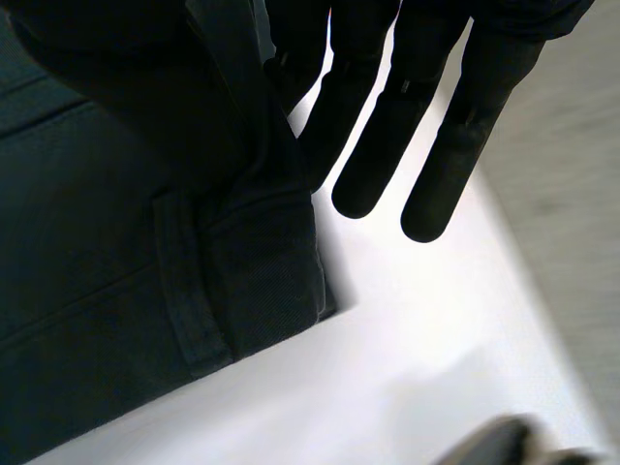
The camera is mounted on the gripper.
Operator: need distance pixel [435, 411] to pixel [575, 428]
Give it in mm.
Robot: 318mm
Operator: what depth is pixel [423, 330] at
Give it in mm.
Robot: 358mm
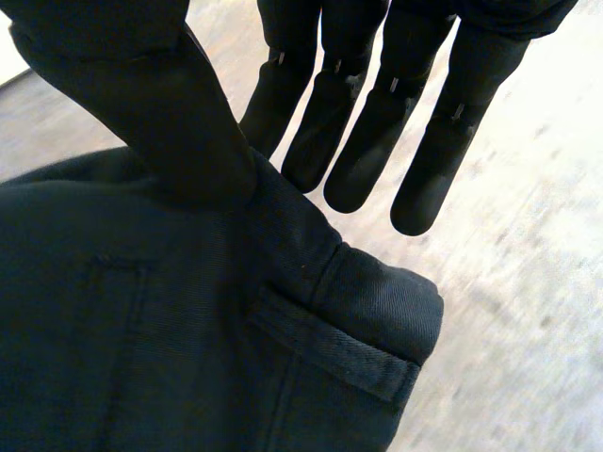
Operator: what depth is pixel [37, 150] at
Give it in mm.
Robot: 631mm
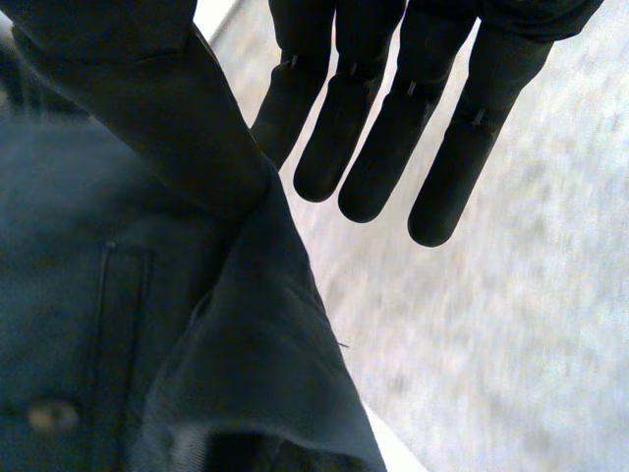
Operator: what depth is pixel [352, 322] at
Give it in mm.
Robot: 668mm
